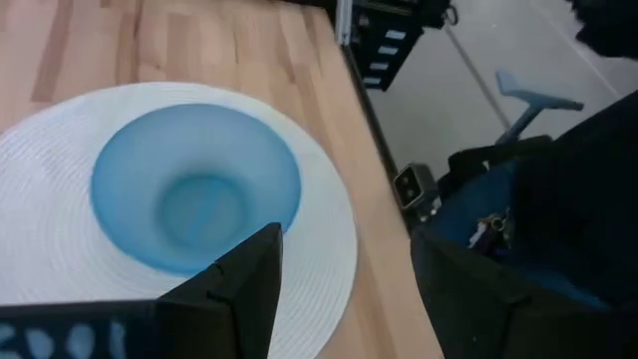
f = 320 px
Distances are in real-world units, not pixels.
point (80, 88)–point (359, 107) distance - 36.1 centimeters.
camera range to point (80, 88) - 36.7 centimeters.
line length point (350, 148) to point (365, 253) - 15.2 centimeters.
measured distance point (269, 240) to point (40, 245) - 29.2 centimeters.
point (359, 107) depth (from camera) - 50.0 centimeters.
